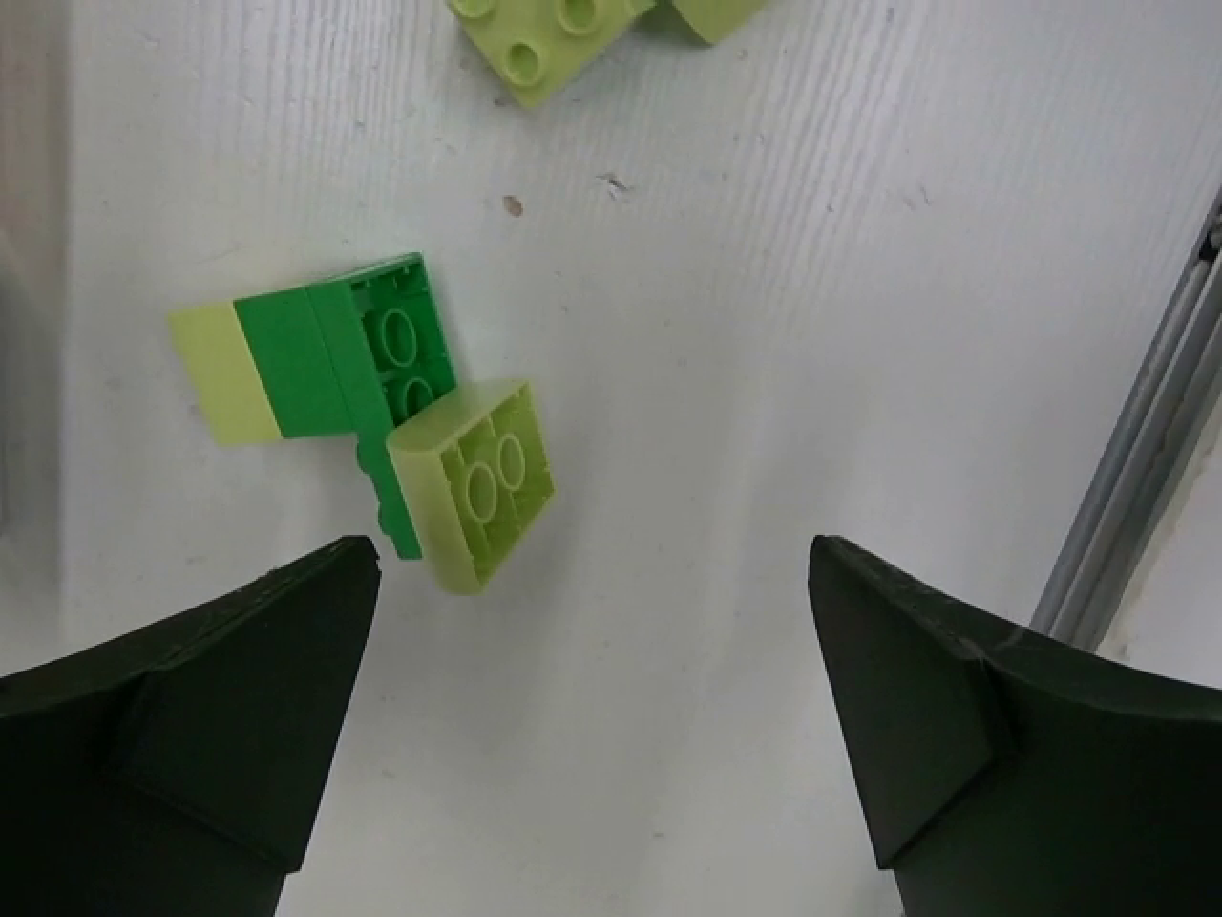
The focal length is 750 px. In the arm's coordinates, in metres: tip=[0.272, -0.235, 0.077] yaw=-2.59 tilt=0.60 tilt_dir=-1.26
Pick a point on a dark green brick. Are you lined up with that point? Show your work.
Dark green brick: pixel (363, 354)
Where the gripper would land if lowered straight down: (556, 451)
Gap right in the image ≈ -0.042 m
Gap up in the image ≈ 0.038 m
Image right, in the arm's axes = (cos(yaw), sin(yaw)) = (cos(-2.59), sin(-2.59)) = (-0.852, -0.524)
Image up, in the arm's axes = (-sin(yaw), cos(yaw)) = (0.524, -0.852)
Move = gap right · image right + gap up · image up = -0.042 · (-0.852, -0.524) + 0.038 · (0.524, -0.852) = (0.056, -0.010) m
Target = tip + move = (0.272, -0.235) + (0.056, -0.010) = (0.328, -0.245) m
Length of the move = √(0.056² + (-0.010)²) = 0.057 m
Lined up (within 0.02 m)? 0.057 ≥ 0.02, so no
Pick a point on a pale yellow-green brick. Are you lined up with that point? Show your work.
Pale yellow-green brick: pixel (480, 478)
Where the gripper would land if lowered straight down: (556, 451)
Gap right in the image ≈ -0.021 m
Gap up in the image ≈ 0.012 m (measured in the arm's xy plane; from this camera angle, the point appears below the landing spot)
Image right, in the arm's axes = (cos(yaw), sin(yaw)) = (cos(-2.59), sin(-2.59)) = (-0.852, -0.524)
Image up, in the arm's axes = (-sin(yaw), cos(yaw)) = (0.524, -0.852)
Move = gap right · image right + gap up · image up = -0.021 · (-0.852, -0.524) + 0.012 · (0.524, -0.852) = (0.024, 0.001) m
Target = tip + move = (0.272, -0.235) + (0.024, 0.001) = (0.296, -0.234) m
Length of the move = √(0.024² + 0.001²) = 0.024 m
Lined up (within 0.02 m)? 0.024 ≥ 0.02, so no
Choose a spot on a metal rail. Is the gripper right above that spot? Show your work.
Metal rail: pixel (1144, 438)
Where the gripper would land if lowered straight down: (556, 451)
Gap right in the image ≈ 0.200 m
Gap up in the image ≈ -0.008 m
Image right, in the arm's axes = (cos(yaw), sin(yaw)) = (cos(-2.59), sin(-2.59)) = (-0.852, -0.524)
Image up, in the arm's axes = (-sin(yaw), cos(yaw)) = (0.524, -0.852)
Move = gap right · image right + gap up · image up = 0.200 · (-0.852, -0.524) + (-0.008) · (0.524, -0.852) = (-0.175, -0.098) m
Target = tip + move = (0.272, -0.235) + (-0.175, -0.098) = (0.097, -0.333) m
Length of the move = √((-0.175)² + (-0.098)²) = 0.201 m
Lined up (within 0.02 m)? 0.201 ≥ 0.02, so no
